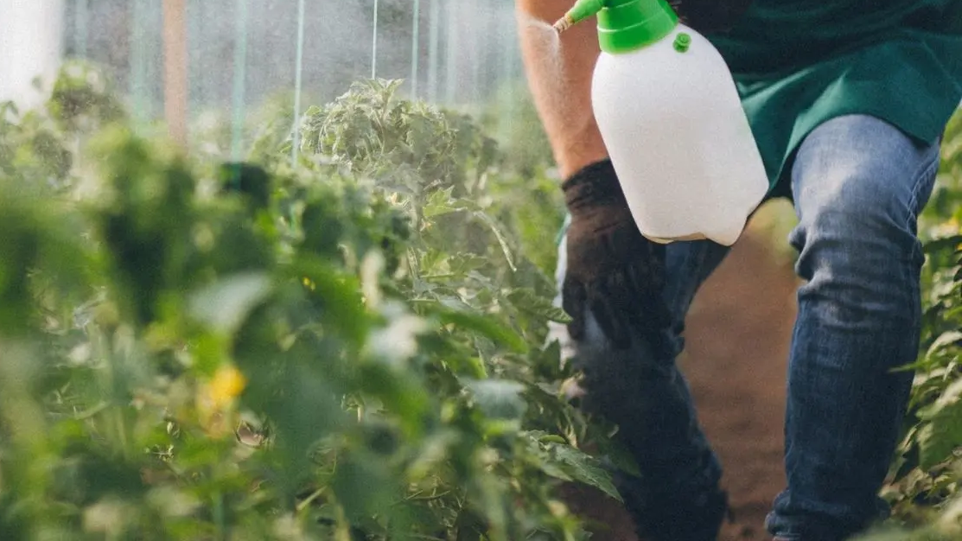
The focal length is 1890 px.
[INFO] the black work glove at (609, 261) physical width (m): 0.10
